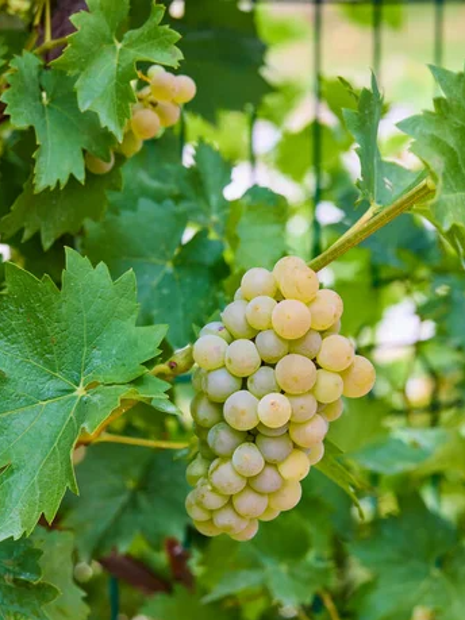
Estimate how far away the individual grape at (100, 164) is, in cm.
73.9
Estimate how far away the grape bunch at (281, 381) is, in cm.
58.1
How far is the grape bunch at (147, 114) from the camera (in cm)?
73.1
